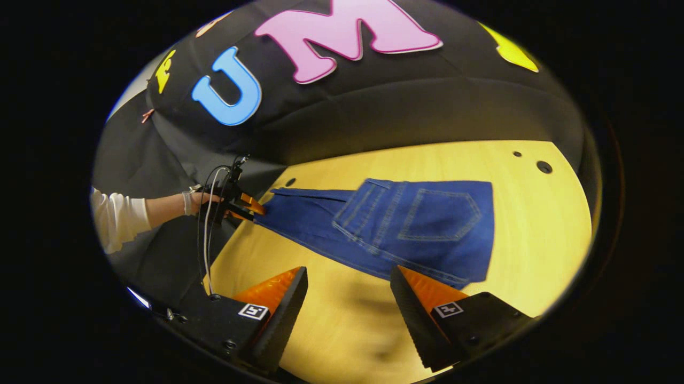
| distance from camera to the spot at (470, 134) | 34.8 cm |
| the spot at (309, 86) z distance from camera | 35.6 cm |
| depth to the spot at (285, 263) | 39.4 cm |
| distance from camera to the spot at (411, 232) | 26.8 cm |
| line length the spot at (305, 209) to the spot at (234, 286) | 39.1 cm |
| the spot at (285, 263) distance from the spot at (470, 134) | 63.8 cm |
| the spot at (234, 286) depth estimate | 40.5 cm |
| the spot at (305, 209) z-depth | 48.4 cm |
